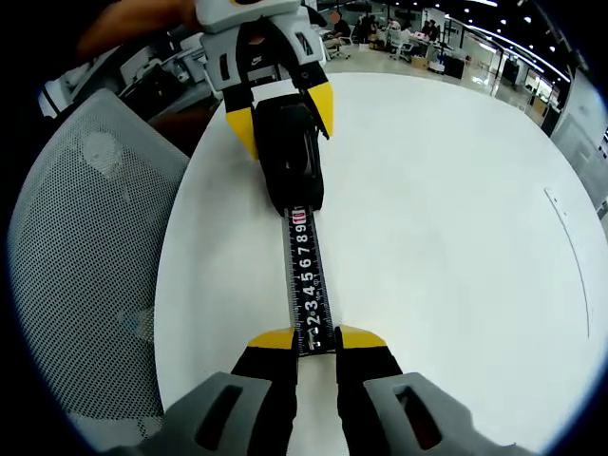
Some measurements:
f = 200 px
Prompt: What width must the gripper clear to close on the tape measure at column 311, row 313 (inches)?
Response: Roughly 1.0in.

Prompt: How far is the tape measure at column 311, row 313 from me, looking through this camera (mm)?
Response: It's 122mm away.

